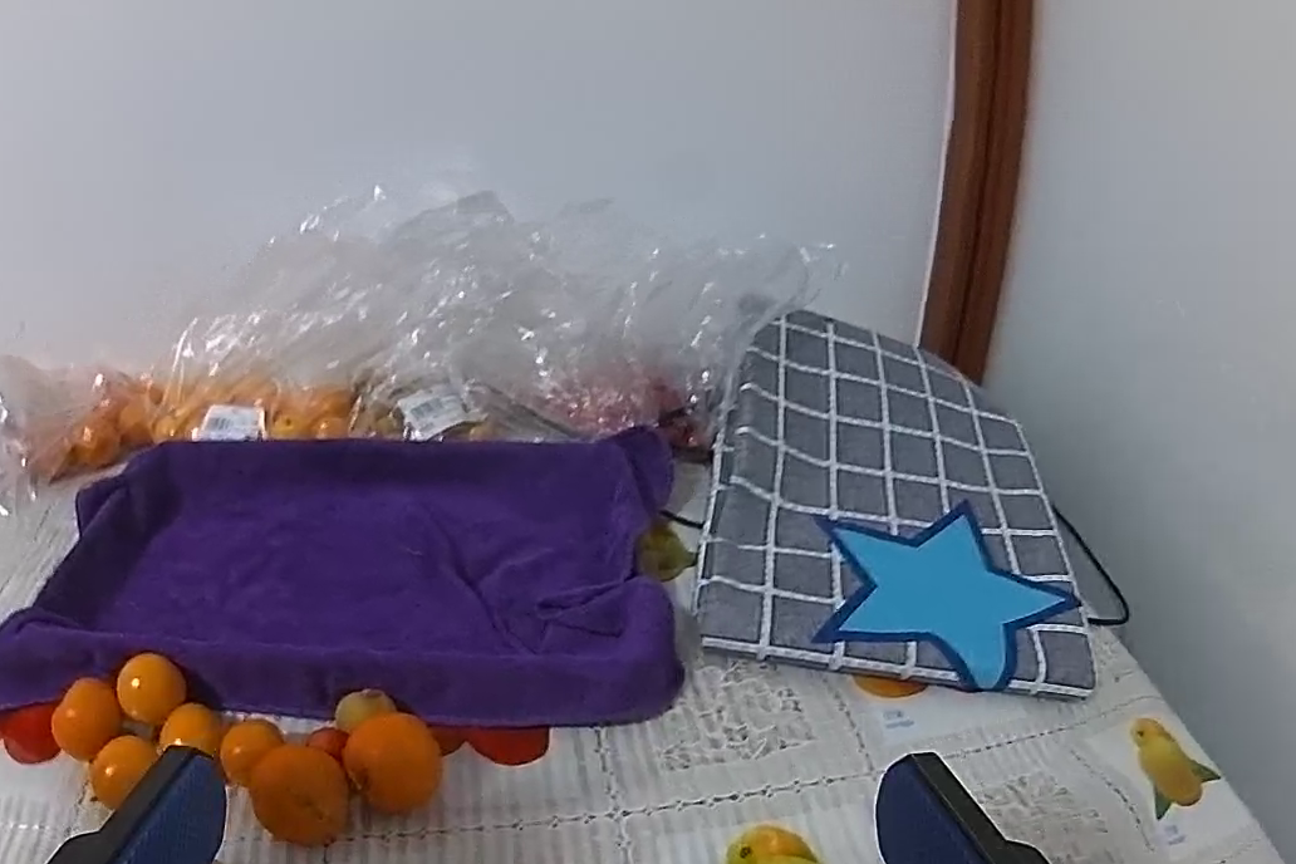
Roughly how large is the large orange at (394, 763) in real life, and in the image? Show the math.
True size: about 4.1 cm
Edges: (367, 719), (421, 806)
Size in the image = sqrt((421 - 367)^2 + (806 - 719)^2) = 102 px
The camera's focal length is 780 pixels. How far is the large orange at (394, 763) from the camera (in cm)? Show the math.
Depth = focal length * true size / size in the image = 780 * 4.1 / 102 = 31.4 cm
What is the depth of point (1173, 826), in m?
0.272
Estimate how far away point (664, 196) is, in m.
0.609
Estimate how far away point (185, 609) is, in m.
0.406
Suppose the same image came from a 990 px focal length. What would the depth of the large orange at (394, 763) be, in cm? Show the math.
Depth = focal length * true size / size in the image = 990 * 4.1 / 102 = 39.8 cm
